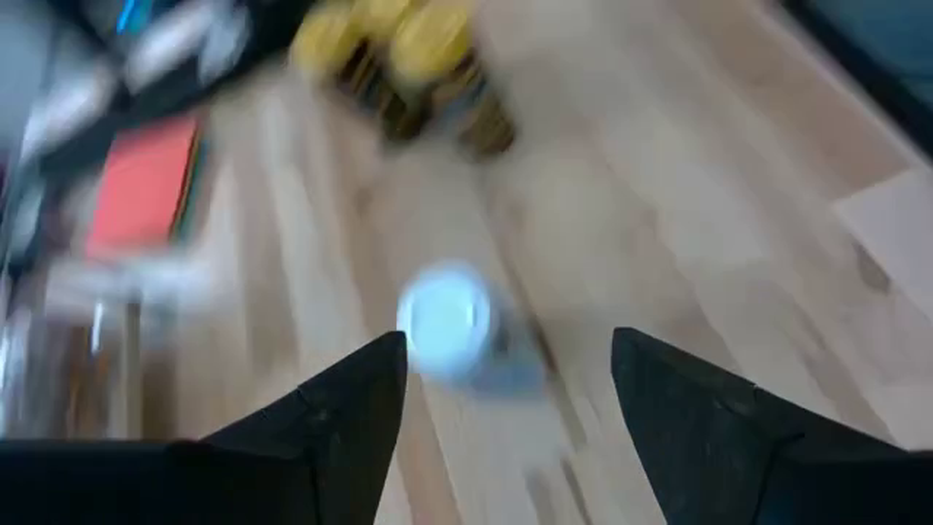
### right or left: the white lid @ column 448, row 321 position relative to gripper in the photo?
Left

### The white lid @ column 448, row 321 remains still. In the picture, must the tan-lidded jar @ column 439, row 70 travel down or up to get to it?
Down

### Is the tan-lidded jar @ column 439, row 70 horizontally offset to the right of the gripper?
No

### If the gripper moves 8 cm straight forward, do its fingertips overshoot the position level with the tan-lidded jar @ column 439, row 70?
No

